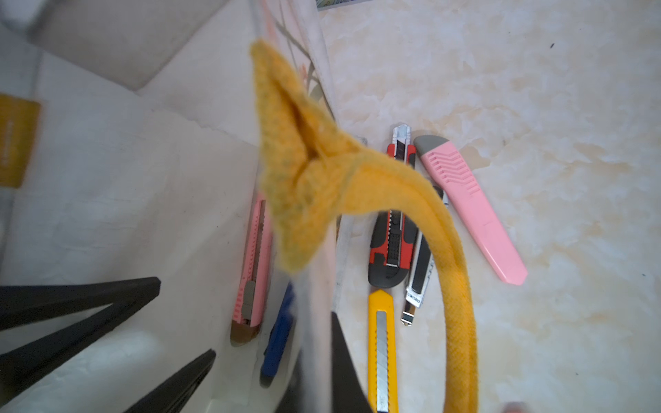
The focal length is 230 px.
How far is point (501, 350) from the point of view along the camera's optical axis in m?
0.21

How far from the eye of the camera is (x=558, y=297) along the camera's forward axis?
214mm

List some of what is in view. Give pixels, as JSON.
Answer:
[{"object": "yellow rope handle", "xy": [454, 268]}]

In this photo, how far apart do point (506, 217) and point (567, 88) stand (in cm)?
14.8

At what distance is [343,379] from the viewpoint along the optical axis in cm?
6.3

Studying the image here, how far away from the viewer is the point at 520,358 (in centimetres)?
21.0

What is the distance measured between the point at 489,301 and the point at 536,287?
0.146 ft

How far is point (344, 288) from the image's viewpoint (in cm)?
24.2

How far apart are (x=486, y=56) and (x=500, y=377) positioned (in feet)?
1.01

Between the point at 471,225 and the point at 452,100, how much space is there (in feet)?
0.44

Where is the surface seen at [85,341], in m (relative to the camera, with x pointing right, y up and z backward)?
(-0.117, -0.066, -0.113)

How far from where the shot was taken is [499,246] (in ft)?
0.73

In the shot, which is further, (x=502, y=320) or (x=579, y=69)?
(x=579, y=69)

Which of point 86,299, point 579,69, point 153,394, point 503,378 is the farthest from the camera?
point 579,69

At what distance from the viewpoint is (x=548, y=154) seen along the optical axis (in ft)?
0.78

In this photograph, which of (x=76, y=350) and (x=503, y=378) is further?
(x=503, y=378)

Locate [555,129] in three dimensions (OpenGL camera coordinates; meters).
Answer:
(0.242, 0.066, -0.240)

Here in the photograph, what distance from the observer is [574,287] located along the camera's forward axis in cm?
21.4
